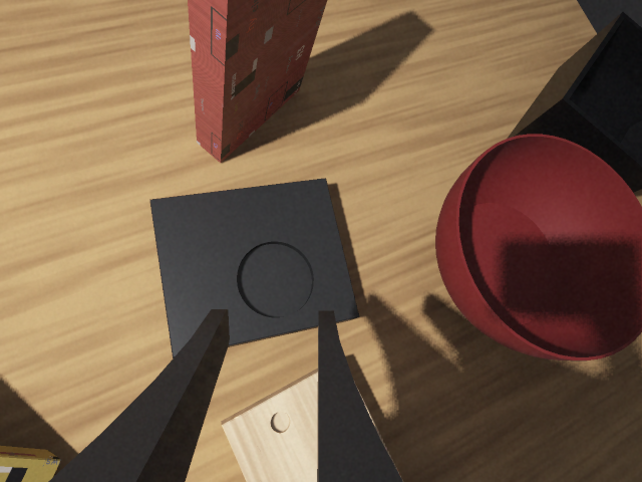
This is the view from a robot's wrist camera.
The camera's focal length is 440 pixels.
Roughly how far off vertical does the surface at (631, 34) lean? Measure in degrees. 0 degrees
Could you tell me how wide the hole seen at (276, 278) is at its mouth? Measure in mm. 37 mm
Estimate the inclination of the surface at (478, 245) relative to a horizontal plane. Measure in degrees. 0 degrees
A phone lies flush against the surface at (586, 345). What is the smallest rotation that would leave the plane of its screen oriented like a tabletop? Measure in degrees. 79 degrees
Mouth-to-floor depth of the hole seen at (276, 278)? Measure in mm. 5 mm
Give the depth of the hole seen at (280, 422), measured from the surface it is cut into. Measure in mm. 3 mm
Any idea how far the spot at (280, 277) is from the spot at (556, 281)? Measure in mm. 164 mm
